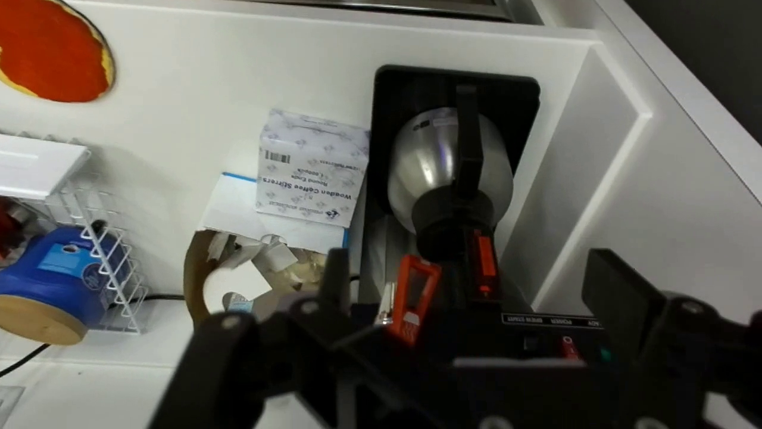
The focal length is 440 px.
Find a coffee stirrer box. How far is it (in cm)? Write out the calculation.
Position in the image: (312, 170)
Edges: (258, 158), (362, 180)
Size in the image = sqrt((362 - 258)^2 + (180 - 158)^2) = 106 px
Actual size: about 14.2 cm
Distance from the camera = focal length * actual size / size in the image = 440 * 14.2 / 106 = 58.9 cm
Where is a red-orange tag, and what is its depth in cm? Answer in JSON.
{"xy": [415, 298], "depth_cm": 28.7}
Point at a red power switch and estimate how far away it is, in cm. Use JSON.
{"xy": [569, 347], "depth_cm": 31.1}
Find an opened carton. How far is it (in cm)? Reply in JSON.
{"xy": [262, 280], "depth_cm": 71.9}
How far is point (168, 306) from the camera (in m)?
0.943
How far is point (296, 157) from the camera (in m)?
0.579
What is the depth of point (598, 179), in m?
0.497
